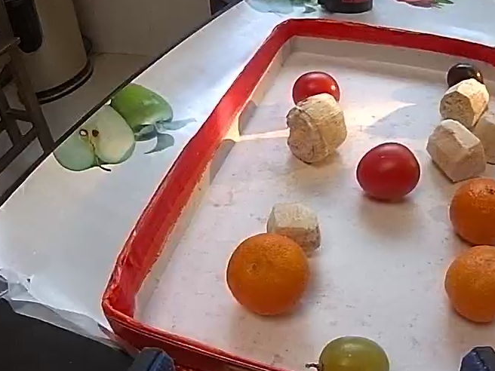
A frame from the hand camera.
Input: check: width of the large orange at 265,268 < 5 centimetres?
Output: Yes.
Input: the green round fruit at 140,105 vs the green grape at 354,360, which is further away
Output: The green round fruit.
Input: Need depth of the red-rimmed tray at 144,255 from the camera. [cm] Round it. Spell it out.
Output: Twenty-one centimetres.
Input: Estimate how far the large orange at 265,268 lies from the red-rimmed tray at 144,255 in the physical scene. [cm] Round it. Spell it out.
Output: Six centimetres.
